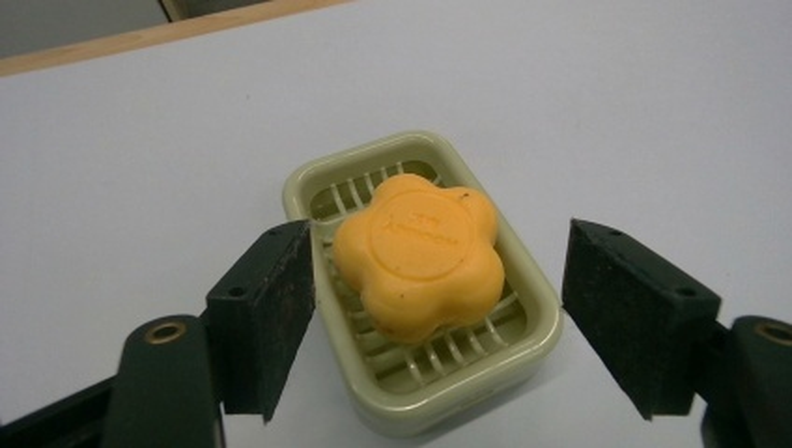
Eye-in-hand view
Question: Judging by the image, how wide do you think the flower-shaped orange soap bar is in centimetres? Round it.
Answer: 6 cm

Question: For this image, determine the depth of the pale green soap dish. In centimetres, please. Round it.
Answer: 13 cm

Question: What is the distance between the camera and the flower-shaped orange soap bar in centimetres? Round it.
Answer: 14 cm

